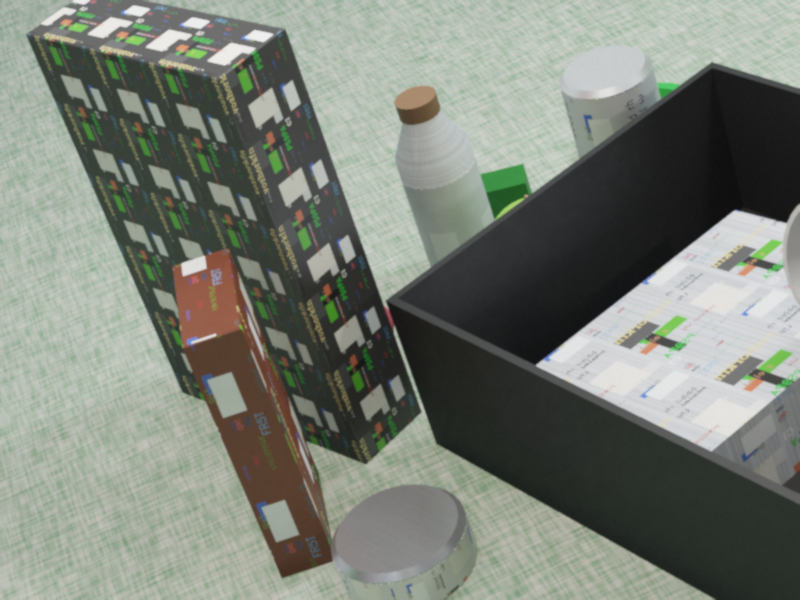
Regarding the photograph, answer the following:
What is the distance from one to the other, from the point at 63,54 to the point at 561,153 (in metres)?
0.45

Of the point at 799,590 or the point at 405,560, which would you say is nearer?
the point at 799,590

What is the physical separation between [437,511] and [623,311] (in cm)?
18.3

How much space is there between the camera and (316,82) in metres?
1.81

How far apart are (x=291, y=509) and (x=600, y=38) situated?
625mm

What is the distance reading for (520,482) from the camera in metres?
1.30

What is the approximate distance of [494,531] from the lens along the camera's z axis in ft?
4.20

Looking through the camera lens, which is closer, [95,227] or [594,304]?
[594,304]

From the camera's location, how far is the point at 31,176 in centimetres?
182.2

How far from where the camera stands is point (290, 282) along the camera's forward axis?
1.29 m

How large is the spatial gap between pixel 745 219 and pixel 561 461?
239 mm

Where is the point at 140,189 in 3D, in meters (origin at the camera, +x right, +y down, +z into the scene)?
(-0.168, -0.072, 1.347)

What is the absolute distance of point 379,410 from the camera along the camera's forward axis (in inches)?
53.69

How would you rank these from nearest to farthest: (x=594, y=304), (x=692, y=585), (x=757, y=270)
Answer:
(x=692, y=585) < (x=757, y=270) < (x=594, y=304)

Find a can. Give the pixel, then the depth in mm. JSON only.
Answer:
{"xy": [405, 545], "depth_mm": 1238}

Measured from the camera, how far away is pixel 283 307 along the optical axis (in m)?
1.31

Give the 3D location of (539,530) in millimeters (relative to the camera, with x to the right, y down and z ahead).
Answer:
(85, 141, 1269)

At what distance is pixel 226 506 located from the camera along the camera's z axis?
4.507 ft
